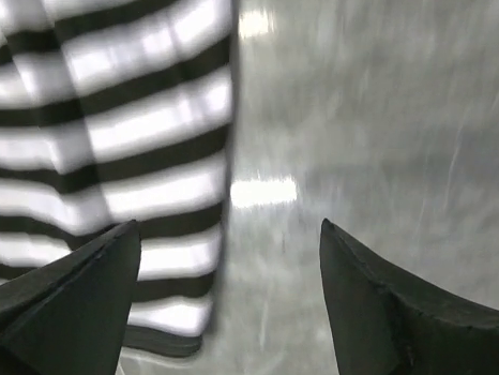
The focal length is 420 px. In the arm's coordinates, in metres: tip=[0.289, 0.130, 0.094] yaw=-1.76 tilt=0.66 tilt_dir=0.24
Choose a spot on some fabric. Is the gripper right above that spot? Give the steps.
Fabric: pixel (61, 79)
Spot straight below the gripper: (281, 174)
Error right in the image ≈ -0.131 m
Error up in the image ≈ 0.046 m
Image right, in the arm's axes = (cos(yaw), sin(yaw)) = (cos(-1.76), sin(-1.76)) = (-0.188, -0.982)
Image up, in the arm's axes = (-sin(yaw), cos(yaw)) = (0.982, -0.188)
Move = error right * image right + error up * image up = -0.131 * (-0.188, -0.982) + 0.046 * (0.982, -0.188) = (0.070, 0.120) m
Goal = tip + move = (0.289, 0.130) + (0.070, 0.120) = (0.359, 0.250) m
Length of the move = sqrt(0.070^2 + 0.120^2) = 0.139 m
Lined up (within 0.02 m)? 0.139 >= 0.02, so no
